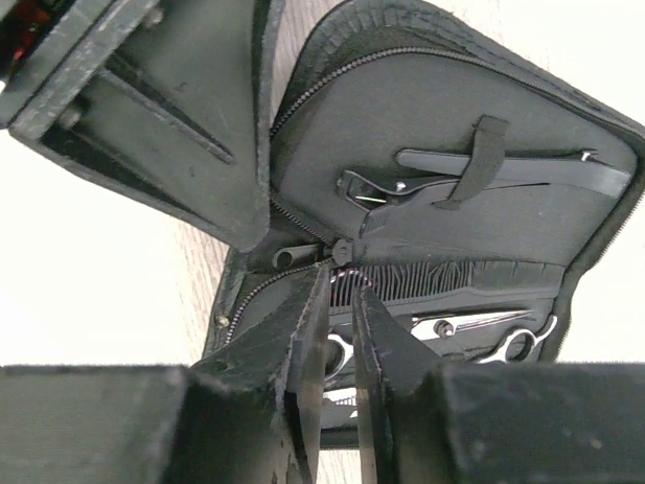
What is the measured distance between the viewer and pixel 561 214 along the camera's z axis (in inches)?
10.03

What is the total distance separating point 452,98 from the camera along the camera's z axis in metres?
0.177

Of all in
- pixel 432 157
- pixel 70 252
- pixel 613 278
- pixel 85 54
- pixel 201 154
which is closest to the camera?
pixel 85 54

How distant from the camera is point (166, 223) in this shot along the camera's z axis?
221mm

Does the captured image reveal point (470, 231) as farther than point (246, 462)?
Yes

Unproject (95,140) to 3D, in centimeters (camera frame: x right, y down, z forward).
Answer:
(-5.8, -2.6, 11.7)

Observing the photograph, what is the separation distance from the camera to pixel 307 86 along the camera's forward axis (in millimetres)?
152

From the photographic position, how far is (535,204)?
0.240 meters

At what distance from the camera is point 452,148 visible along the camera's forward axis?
190 millimetres

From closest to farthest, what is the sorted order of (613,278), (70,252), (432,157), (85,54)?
(85,54), (432,157), (70,252), (613,278)

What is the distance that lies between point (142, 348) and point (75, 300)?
38 millimetres

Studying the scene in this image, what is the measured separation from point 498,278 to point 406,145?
0.114 metres

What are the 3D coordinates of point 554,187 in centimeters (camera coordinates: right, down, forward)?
(12.3, -2.9, 23.4)

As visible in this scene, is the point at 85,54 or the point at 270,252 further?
the point at 270,252

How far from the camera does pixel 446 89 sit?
0.569 feet

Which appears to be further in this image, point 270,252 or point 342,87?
point 270,252

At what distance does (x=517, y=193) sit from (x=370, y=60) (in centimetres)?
11.9

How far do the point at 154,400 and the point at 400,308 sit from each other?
0.678ft

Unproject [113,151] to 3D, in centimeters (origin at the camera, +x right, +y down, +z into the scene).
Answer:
(-5.5, -2.4, 12.1)

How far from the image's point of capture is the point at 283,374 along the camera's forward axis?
0.083 m

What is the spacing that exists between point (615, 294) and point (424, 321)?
0.482 feet

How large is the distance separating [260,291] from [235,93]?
86 mm

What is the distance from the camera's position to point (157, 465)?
0.036m
